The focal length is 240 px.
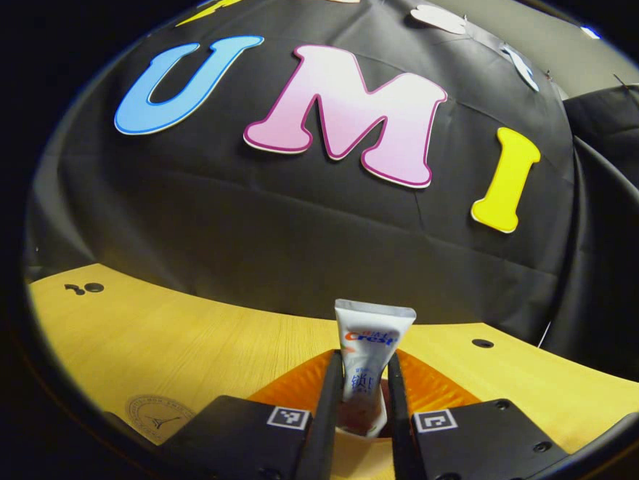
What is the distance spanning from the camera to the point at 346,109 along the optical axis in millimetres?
356

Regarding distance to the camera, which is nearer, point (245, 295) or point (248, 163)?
point (248, 163)

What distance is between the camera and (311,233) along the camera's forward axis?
404mm

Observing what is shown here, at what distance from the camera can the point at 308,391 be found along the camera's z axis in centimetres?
8.6

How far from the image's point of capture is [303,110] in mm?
350

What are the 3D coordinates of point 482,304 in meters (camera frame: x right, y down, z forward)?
(0.416, 0.192, 0.473)

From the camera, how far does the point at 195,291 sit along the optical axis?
431 millimetres

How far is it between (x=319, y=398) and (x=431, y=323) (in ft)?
1.669

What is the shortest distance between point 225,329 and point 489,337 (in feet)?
1.911

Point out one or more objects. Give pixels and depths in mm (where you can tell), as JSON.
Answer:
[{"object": "round pale coaster", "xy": [157, 417]}, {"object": "white toothpaste tube", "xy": [371, 338], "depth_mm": 105}, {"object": "wooden desktop", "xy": [146, 338]}]

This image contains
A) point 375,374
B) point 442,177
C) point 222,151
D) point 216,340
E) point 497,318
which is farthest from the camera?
point 497,318

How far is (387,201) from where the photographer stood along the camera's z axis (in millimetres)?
397

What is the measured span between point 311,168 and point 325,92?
172 millimetres

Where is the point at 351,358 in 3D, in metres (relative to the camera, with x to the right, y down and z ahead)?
(0.014, 0.072, 0.109)

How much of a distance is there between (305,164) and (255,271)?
234 millimetres

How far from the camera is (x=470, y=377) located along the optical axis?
256 millimetres

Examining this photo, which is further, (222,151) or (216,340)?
(222,151)

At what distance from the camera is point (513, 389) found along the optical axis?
19.4 centimetres
